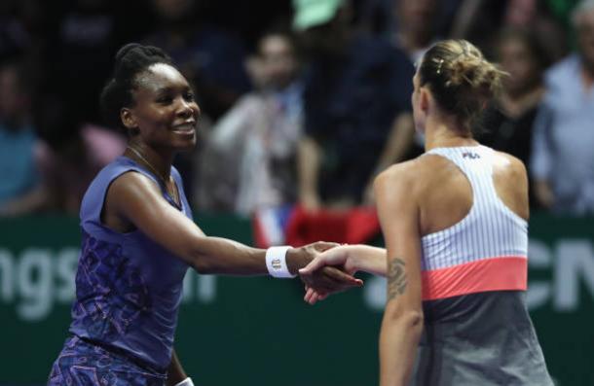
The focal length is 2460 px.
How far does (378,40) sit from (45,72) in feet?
16.4

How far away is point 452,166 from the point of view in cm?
808

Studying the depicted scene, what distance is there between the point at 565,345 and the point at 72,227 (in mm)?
3548

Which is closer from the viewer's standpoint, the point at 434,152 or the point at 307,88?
the point at 434,152

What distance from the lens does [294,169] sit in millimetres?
16750

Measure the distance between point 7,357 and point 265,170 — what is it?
2.24 metres

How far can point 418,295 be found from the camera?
785 centimetres

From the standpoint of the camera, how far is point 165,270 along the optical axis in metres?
8.46

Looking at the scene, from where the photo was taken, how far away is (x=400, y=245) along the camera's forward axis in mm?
7848

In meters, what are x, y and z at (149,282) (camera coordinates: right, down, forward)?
(-0.50, 0.30, 8.38)

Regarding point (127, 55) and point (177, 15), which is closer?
point (127, 55)

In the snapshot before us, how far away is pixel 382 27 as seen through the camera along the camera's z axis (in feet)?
59.4

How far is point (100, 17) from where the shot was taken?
1941 centimetres

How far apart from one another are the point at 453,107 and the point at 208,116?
10.1 m

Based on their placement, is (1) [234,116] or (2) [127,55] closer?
(2) [127,55]

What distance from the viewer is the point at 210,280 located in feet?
53.8

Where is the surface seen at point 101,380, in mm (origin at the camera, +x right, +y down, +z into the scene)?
(-654, 630, 8258)

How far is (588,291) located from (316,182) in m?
1.97

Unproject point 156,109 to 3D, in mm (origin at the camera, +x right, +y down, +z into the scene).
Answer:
(-488, -291, 8547)

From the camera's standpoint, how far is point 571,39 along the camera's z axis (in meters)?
17.7

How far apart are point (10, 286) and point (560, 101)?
157 inches
